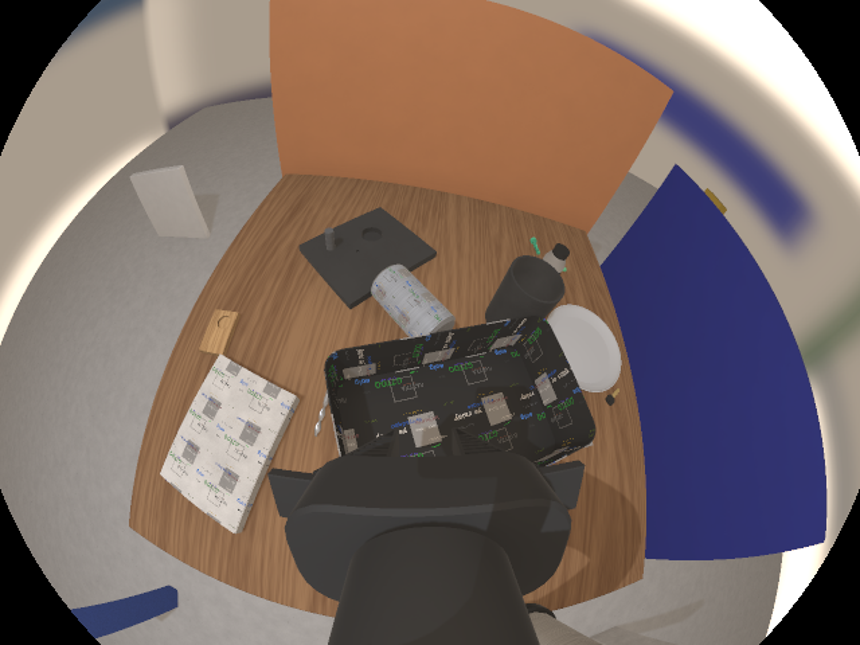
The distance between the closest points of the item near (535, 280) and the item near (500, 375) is 1 cm.
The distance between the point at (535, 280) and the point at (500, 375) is 16 cm.
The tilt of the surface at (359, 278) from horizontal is 0 deg.
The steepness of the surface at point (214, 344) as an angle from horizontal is 1 deg.
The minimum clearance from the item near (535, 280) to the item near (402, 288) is 7 cm.
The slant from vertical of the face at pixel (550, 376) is 0 deg.
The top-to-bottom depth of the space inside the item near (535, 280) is 11 cm.
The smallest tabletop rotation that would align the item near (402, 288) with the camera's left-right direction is 48 deg.
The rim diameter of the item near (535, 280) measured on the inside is 8 cm.
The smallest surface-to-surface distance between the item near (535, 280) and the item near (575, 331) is 2 cm.
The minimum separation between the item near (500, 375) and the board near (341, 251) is 11 cm.
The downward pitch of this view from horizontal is 57 deg.
